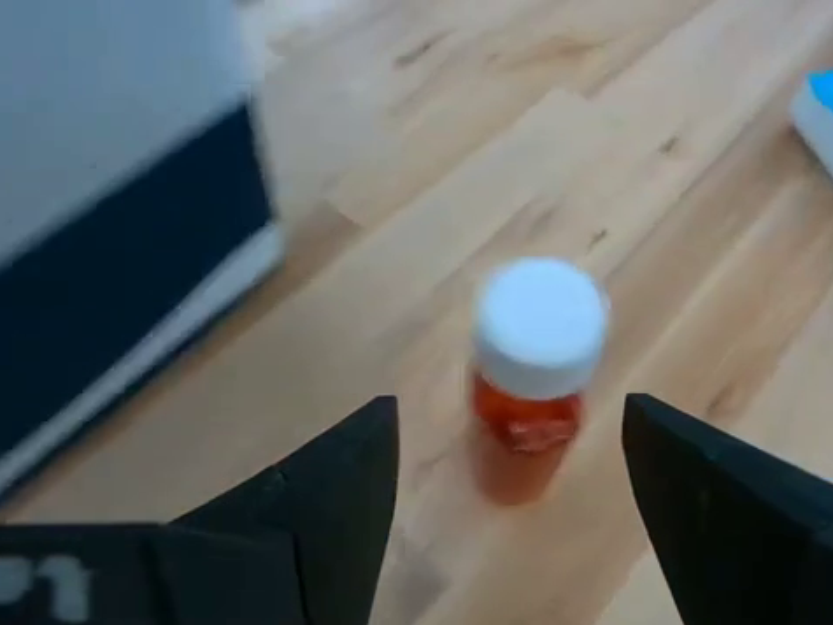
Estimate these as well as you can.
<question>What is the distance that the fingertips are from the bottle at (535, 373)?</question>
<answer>1.8 cm</answer>
